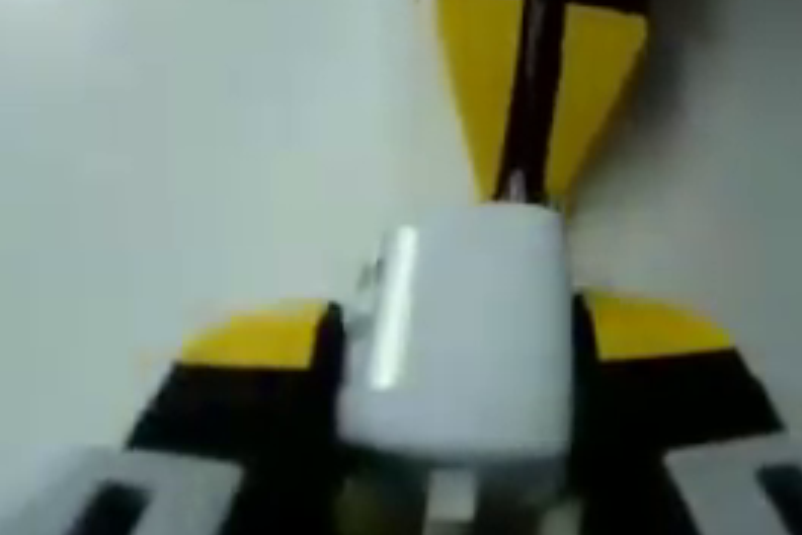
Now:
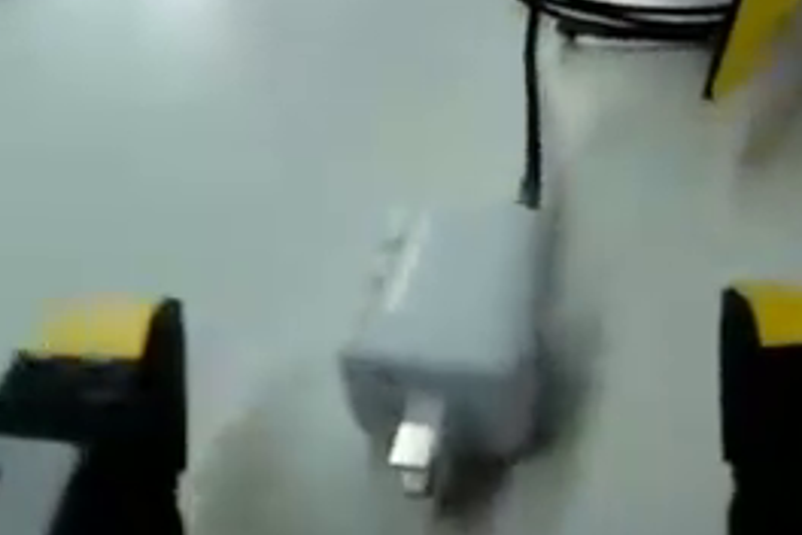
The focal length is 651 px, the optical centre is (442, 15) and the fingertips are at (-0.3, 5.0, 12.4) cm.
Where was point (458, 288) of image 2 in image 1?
[468, 349]
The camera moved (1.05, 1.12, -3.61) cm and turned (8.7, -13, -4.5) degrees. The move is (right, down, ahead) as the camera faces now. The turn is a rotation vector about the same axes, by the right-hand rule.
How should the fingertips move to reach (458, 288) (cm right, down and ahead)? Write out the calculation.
In image 1: (468, 349)
Lens distortion: significant, but it mostly cancels in the depth
With the camera's turn undone = (468, 349) rotated by (-8.7, 13, 4.5) degrees = (596, 507)
Shift in y = 507 − 288 = 219 px
Pixels from centre = 507 − 15 = 492 px
Depth = (focal length × move down − pixels from centre × move ahead) / shift = (651 × 1.12 − 492 × (-3.61)) / 219 = (729.12 − (-1776.12)) / 219 = 2505.24 / 219 = 11.4 cm
Right of the camera ≈ 0.3 cm
Down from the camera ≈ 5.1 cm
From the fingertips = (right, down, depth) − fingertips = (0.3, 5.1, 11.4) − (-0.3, 5.0, 12.4) = (0.6, 0.1, -1.0) cm
Between the fingers? yes
